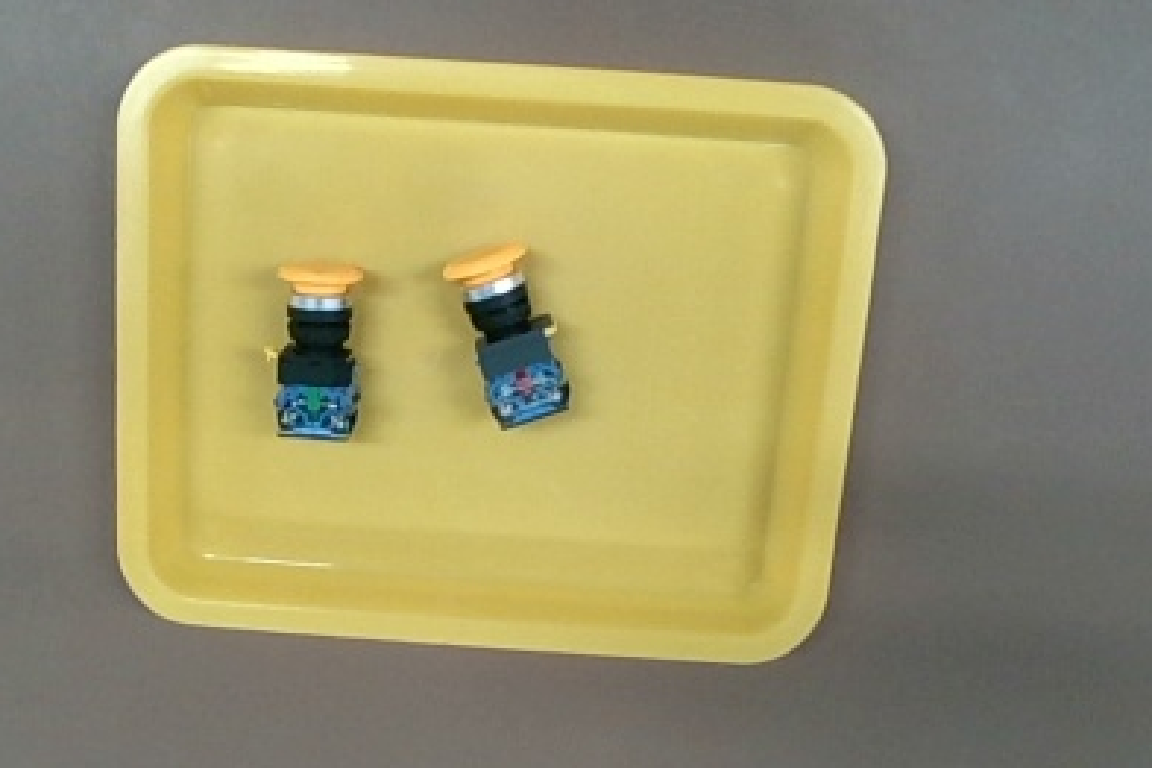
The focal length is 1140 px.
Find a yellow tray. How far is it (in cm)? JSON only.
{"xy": [493, 608], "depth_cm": 54.6}
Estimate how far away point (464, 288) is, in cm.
50.3
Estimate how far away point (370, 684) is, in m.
0.571
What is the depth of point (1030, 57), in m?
0.496
